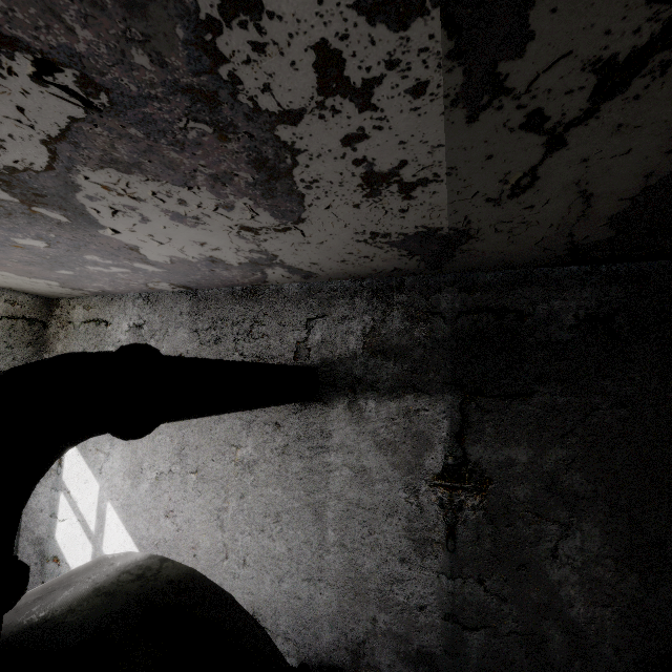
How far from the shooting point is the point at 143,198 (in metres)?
3.14

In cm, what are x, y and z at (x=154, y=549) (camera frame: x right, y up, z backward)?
(-335, -395, -621)

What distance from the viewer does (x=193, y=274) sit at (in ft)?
18.4

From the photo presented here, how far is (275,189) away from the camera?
290 centimetres

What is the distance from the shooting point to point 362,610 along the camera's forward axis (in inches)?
193

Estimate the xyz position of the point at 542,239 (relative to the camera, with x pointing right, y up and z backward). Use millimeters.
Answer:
(2293, 1068, -3734)

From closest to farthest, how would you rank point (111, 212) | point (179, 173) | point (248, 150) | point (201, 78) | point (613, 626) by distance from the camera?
point (201, 78)
point (248, 150)
point (179, 173)
point (111, 212)
point (613, 626)

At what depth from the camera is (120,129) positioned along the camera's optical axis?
2234 mm

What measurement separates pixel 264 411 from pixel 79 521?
4.87m

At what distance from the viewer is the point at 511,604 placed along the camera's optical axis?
4312 mm

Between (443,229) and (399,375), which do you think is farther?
(399,375)

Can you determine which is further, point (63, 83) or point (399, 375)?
point (399, 375)

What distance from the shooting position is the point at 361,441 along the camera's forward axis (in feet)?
17.0

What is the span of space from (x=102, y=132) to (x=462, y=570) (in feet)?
19.8

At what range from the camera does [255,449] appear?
5770 millimetres

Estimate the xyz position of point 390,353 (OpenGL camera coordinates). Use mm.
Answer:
(838, -268, -5207)

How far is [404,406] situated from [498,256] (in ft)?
8.00

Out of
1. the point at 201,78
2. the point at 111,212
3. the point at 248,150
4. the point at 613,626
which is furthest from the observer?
the point at 613,626

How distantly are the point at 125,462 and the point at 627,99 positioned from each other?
8.45 meters

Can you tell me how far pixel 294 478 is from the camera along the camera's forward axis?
18.0 feet

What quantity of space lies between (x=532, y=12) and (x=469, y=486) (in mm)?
4814

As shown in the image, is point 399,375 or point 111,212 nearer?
point 111,212

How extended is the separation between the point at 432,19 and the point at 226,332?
18.2 ft
